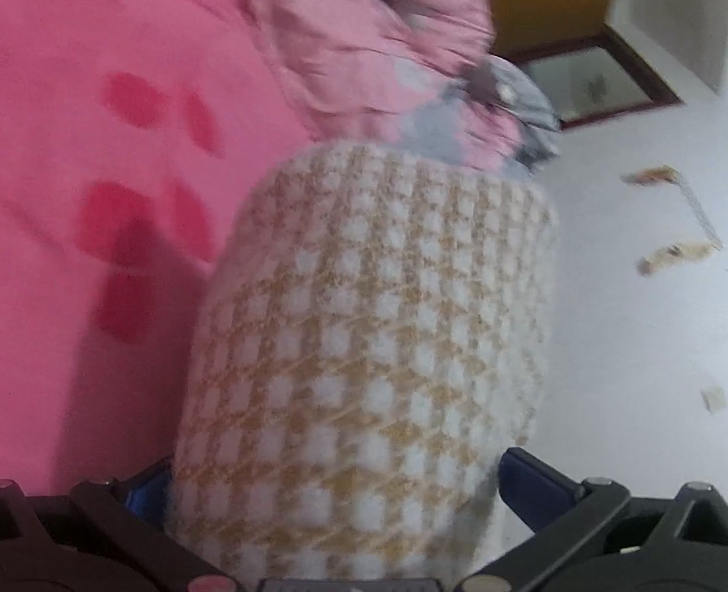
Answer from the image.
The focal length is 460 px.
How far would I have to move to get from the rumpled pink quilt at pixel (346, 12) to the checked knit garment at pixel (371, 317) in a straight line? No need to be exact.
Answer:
Roughly 511 millimeters.
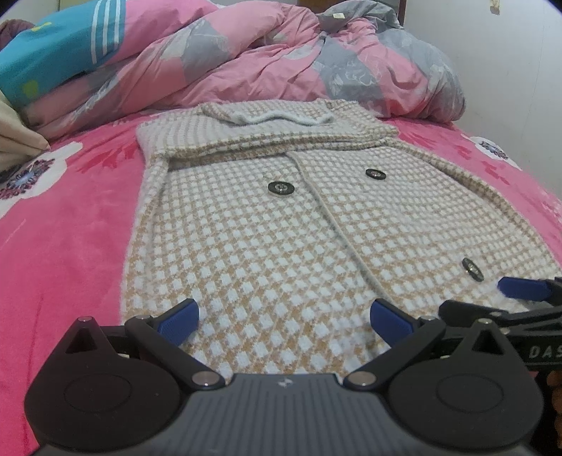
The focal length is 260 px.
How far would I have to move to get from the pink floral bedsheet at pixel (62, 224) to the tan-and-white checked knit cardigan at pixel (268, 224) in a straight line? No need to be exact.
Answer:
Roughly 229 millimeters.
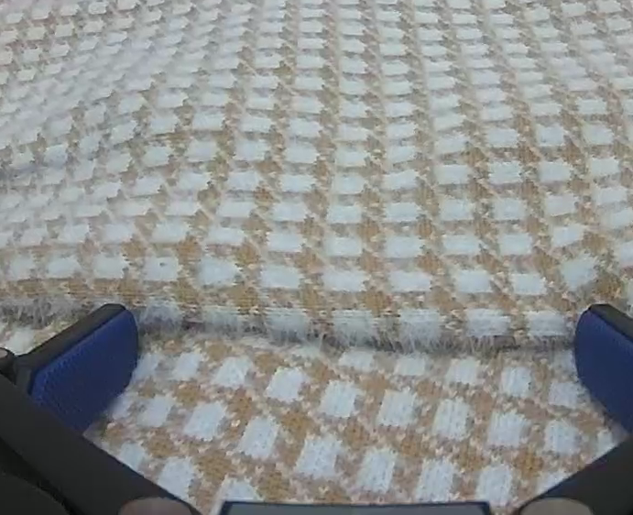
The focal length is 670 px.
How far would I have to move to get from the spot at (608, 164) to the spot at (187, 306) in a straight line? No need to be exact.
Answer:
Roughly 108 millimeters.
